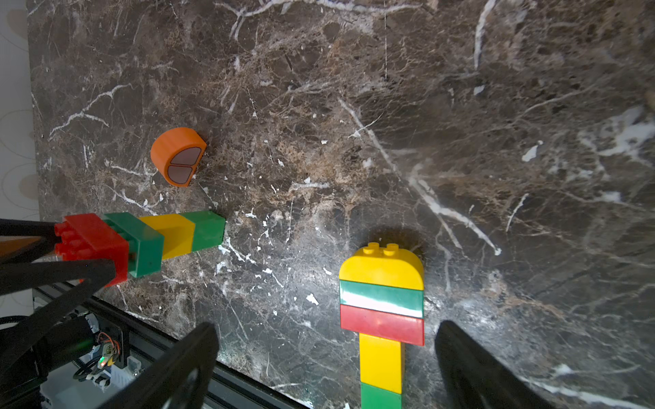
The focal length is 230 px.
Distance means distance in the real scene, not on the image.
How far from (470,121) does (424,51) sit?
0.204ft

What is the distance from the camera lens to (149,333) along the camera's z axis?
1.163 feet

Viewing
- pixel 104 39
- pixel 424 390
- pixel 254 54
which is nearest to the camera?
pixel 424 390

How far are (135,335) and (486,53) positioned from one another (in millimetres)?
560

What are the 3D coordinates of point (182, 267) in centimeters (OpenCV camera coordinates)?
(-19.9, 8.3, 31.7)

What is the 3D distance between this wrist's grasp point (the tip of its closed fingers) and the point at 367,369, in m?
0.117

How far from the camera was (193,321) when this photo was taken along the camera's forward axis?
316mm

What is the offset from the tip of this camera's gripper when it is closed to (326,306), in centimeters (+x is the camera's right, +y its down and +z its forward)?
(0.0, 4.5, 13.4)

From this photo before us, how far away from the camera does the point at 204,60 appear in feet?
0.903

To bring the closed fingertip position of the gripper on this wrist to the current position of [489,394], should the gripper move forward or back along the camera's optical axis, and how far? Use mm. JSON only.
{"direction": "back", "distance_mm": 29}

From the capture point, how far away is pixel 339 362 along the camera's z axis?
228 mm

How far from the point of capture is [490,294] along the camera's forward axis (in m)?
0.171

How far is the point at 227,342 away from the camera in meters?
0.291

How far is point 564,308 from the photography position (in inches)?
6.08

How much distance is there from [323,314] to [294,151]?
15.6cm

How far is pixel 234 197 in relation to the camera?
0.270 m

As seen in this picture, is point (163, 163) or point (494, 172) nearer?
point (494, 172)

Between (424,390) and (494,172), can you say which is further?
(424,390)

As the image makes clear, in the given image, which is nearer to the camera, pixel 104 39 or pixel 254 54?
pixel 254 54

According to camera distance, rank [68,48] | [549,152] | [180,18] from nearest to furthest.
[549,152] → [180,18] → [68,48]

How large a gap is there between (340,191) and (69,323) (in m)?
0.527

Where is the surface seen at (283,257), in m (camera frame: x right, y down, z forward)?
(-0.046, 0.054, 0.247)

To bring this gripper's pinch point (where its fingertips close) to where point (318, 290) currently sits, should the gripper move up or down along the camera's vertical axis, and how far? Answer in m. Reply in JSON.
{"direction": "down", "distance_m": 0.031}

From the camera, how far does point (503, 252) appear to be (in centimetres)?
16.7

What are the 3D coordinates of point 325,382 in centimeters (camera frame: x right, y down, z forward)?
(-0.1, 17.2, 23.6)

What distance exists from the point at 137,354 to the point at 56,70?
50.8 centimetres
